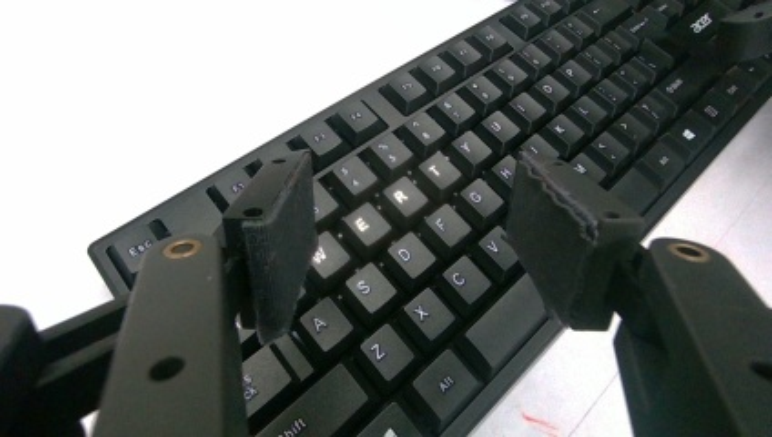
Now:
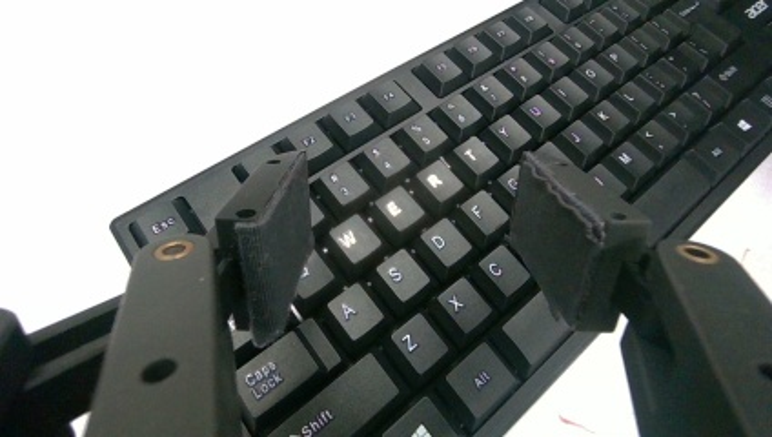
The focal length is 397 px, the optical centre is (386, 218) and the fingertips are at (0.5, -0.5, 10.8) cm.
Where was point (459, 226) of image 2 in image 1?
[424, 239]
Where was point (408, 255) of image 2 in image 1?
[376, 268]
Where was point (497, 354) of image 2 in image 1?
[461, 359]
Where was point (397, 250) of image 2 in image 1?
[366, 263]
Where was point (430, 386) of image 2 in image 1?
[398, 392]
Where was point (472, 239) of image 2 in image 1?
[436, 251]
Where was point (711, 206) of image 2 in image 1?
[658, 212]
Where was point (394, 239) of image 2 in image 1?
[362, 253]
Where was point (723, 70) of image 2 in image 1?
[670, 82]
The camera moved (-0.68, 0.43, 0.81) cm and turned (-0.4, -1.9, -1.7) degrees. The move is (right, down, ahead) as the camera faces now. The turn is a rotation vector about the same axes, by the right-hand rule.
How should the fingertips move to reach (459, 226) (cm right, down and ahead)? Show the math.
Same point in image 1: (424, 239)
Lens distortion: small
Without the rotation = (424, 239) rotated by (0.4, 1.9, 1.7) degrees = (437, 238)
Disparity in x = 437 - 459 = -22 px
Pixels from centre = 437 - 386 = 51 px
Depth = (focal length × move right - pixels from centre × move ahead) / disparity = (397 × (-0.68) - 51 × 0.81) / (-22) = (-269.96 - 41.31) / (-22) = -311.27 / (-22) = 14.1 cm
Right of the camera = (x - centre x) × depth / focal length = (459 - 386) × 14.1 / 397 = 2.6 cm
Down from the camera = (y - centre y) × depth / focal length = (226 - 218) × 14.1 / 397 = 0.3 cm
From the fingertips = (right, down, depth) - fingertips = (2.6, 0.3, 14.1) - (0.5, -0.5, 10.8) = (2.1, 0.8, 3.3) cm
Between the fingers? no
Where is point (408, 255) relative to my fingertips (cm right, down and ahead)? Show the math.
Same point in image 1: (376, 268)
Lens distortion: small
Without the rotation = (376, 268) rotated by (0.4, 1.9, 1.7) degrees = (388, 265)
Disparity in x = 388 - 408 = -20 px
Pixels from centre = 388 - 386 = 2 px
Depth = (focal length × move right - pixels from centre × move ahead) / disparity = (397 × (-0.68) - 2 × 0.81) / (-20) = (-269.96 - 1.62) / (-20) = -271.58 / (-20) = 13.6 cm
Right of the camera = (x - centre x) × depth / focal length = (408 - 386) × 13.6 / 397 = 0.8 cm
Down from the camera = (y - centre y) × depth / focal length = (255 - 218) × 13.6 / 397 = 1.3 cm
From the fingertips = (right, down, depth) - fingertips = (0.8, 1.3, 13.6) - (0.5, -0.5, 10.8) = (0.3, 1.8, 2.8) cm
Between the fingers? no
